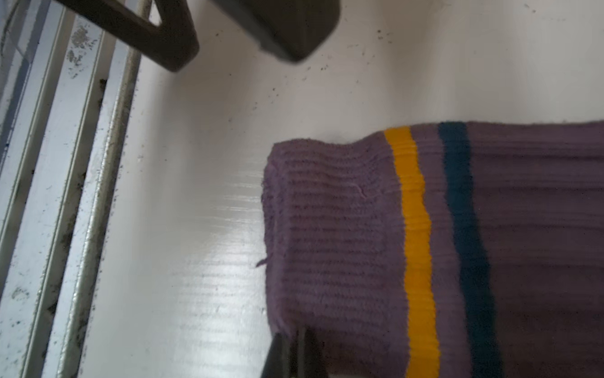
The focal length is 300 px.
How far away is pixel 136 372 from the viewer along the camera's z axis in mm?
122

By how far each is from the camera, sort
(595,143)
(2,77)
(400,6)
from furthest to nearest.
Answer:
(2,77), (400,6), (595,143)

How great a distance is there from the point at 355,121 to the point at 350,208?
38 millimetres

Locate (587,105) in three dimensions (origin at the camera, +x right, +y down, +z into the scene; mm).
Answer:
(109, -30, 119)

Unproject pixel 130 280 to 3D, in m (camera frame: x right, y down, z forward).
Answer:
(-0.074, 0.037, 0.130)

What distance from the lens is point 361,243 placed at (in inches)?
4.32

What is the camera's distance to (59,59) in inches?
6.25

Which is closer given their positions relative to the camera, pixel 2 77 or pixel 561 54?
pixel 561 54

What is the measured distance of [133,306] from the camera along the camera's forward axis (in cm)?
12.8

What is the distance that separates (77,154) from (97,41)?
0.060m

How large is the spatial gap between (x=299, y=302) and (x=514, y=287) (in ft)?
0.228

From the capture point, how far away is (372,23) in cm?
13.7

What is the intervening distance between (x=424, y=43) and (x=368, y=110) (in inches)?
1.48

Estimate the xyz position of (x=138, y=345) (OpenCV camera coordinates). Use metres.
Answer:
(-0.067, 0.060, 0.124)

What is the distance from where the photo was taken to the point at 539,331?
0.324 feet

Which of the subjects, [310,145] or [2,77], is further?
[2,77]

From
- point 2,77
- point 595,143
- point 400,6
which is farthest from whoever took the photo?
point 2,77

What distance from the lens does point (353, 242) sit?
0.110 m

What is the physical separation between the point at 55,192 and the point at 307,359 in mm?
140

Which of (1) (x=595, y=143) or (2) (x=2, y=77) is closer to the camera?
(1) (x=595, y=143)

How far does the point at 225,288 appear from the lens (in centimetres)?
12.4

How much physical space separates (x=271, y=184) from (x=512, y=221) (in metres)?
0.083

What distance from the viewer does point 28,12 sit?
6.59 inches
